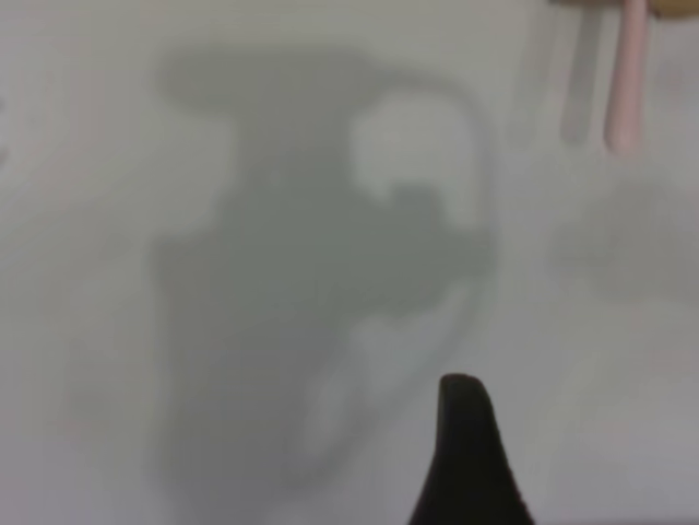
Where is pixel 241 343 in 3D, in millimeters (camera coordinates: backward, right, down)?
(-332, -57, 37)

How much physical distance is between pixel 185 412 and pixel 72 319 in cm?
7.1

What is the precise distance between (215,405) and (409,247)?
125 mm

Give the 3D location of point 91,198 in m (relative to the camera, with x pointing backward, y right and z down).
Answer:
(-0.317, -0.125, -0.034)

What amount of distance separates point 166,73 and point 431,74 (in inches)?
4.86

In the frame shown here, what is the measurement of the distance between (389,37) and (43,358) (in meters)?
0.226

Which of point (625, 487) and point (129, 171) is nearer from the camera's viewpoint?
point (129, 171)

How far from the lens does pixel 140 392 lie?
33.3 centimetres

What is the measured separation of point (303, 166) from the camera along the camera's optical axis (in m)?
0.321

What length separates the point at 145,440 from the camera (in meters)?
0.337

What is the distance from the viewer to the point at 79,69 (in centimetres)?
30.8

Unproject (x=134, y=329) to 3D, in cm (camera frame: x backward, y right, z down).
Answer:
(-32.8, -10.8, 2.9)

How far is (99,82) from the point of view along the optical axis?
309 mm

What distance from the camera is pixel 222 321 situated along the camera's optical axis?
33.0 cm

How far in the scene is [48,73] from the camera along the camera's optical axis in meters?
0.307

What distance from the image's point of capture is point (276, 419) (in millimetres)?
340

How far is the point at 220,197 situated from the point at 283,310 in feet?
0.206

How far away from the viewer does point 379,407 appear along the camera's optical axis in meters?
0.342

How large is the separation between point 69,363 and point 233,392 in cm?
8.0
